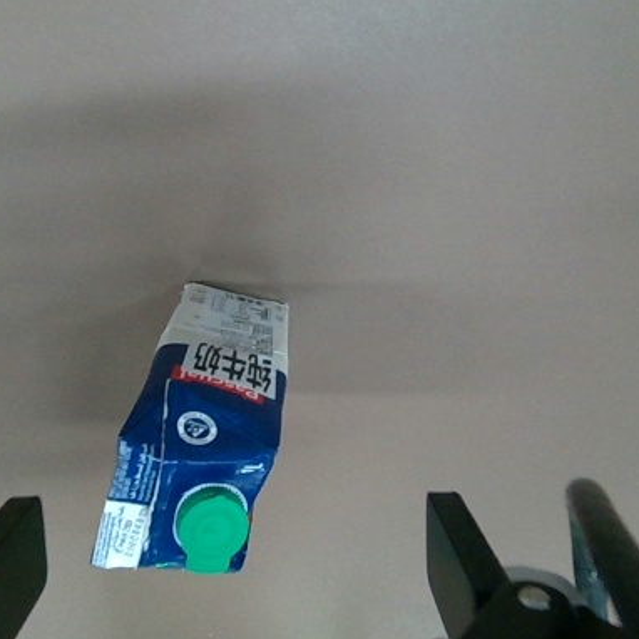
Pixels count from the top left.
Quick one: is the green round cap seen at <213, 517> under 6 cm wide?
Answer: yes
